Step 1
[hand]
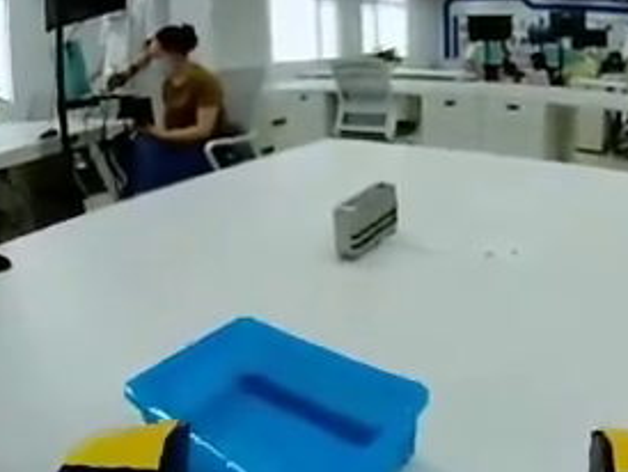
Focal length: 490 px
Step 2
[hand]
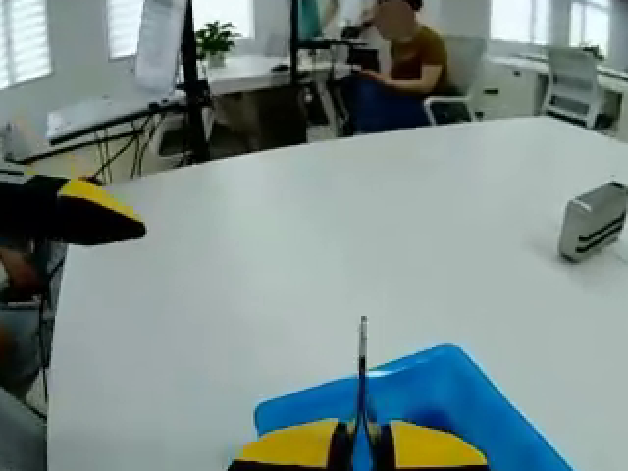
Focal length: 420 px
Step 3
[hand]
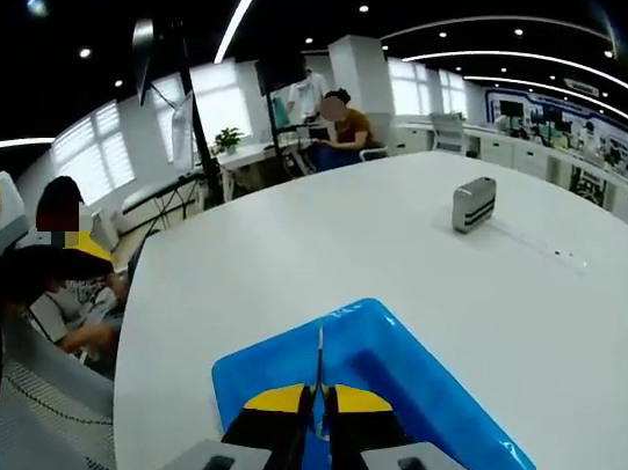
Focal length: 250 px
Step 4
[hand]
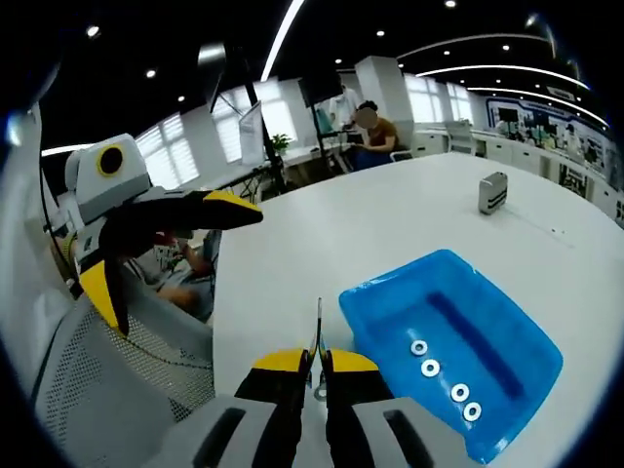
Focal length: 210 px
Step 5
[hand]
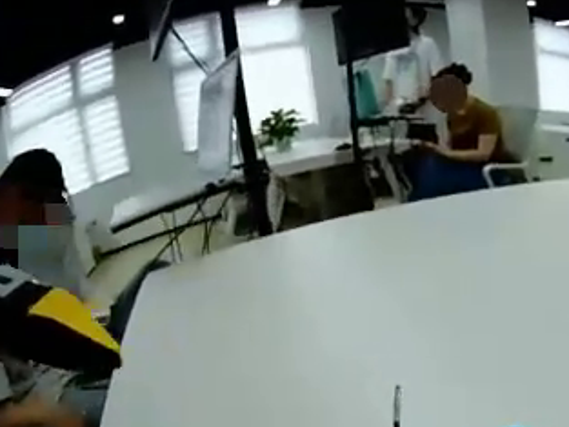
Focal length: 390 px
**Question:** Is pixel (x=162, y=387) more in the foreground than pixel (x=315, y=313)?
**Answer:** yes

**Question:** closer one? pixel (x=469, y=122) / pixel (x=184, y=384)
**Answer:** pixel (x=184, y=384)

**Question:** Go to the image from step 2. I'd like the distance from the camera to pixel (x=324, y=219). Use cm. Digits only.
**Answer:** 49.5

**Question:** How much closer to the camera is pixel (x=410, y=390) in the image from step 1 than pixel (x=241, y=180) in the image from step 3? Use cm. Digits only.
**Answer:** 230.5

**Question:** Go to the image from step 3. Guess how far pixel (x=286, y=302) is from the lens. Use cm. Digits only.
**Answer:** 25.4

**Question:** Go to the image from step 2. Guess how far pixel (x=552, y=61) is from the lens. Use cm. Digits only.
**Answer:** 230.3

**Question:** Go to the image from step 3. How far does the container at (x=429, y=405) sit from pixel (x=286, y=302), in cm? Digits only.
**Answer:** 17.8

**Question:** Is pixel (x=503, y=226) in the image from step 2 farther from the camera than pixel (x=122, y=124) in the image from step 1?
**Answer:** no

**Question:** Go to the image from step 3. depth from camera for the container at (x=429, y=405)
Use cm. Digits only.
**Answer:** 11.2

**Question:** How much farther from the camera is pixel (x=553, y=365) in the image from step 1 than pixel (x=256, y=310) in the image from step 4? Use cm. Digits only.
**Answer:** 11.5

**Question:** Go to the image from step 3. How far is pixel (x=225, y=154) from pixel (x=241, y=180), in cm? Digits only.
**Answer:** 47.1

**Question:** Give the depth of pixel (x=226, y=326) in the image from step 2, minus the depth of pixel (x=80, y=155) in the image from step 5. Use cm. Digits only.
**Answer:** -354.5

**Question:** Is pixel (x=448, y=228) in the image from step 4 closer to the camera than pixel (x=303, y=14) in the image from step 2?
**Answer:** yes

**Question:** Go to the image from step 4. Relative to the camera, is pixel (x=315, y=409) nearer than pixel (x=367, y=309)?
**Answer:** yes

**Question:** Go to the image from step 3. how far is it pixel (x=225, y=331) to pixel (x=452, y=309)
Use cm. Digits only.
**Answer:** 23.0

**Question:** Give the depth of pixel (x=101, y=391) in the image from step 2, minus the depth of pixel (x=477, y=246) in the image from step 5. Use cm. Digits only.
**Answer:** -20.3

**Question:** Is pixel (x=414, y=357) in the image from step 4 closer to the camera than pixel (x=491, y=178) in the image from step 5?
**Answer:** yes

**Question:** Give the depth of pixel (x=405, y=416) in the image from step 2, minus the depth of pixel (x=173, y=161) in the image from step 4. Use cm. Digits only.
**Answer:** -290.2

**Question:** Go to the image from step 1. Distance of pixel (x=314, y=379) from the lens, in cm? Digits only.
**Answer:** 33.0

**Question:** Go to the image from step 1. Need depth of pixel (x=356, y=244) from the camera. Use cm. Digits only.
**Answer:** 58.5

